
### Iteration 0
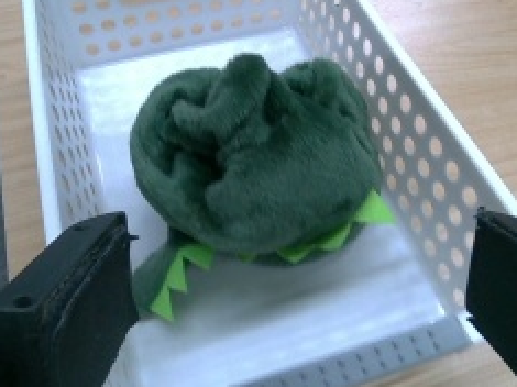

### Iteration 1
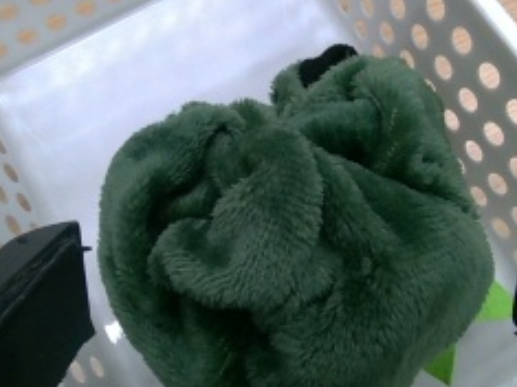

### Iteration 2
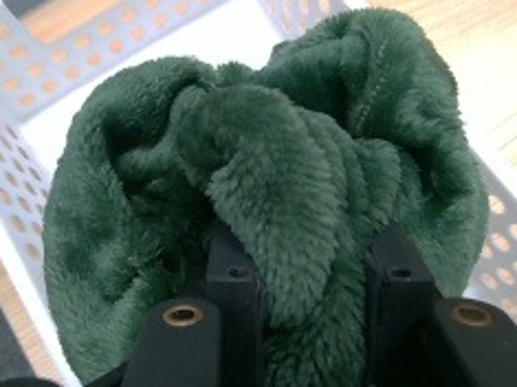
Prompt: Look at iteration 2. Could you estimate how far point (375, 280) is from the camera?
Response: Point (375, 280) lies at roughly 7.8 cm from the camera.

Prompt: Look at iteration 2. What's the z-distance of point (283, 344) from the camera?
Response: From the lens, point (283, 344) is about 8.0 cm away.

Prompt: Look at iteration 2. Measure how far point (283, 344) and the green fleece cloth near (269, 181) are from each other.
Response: The distance of point (283, 344) from the green fleece cloth near (269, 181) is about 2.8 cm.

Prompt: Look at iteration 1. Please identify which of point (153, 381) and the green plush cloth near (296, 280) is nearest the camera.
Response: Measured from the camera, the closer of point (153, 381) and the green plush cloth near (296, 280) is the green plush cloth near (296, 280).

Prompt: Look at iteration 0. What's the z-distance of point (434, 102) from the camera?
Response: Point (434, 102) is at a depth of 21.3 cm.

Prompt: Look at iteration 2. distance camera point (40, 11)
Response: Point (40, 11) sits 23.5 cm from the camera.

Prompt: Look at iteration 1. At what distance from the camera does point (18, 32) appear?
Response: The camera is separated from point (18, 32) by 20.2 cm.

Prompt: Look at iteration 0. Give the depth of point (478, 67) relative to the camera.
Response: The estimated depth of point (478, 67) from the camera is 34.1 cm.

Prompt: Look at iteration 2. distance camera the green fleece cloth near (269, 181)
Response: From the look of it, the green fleece cloth near (269, 181) is 7.8 cm from the camera.

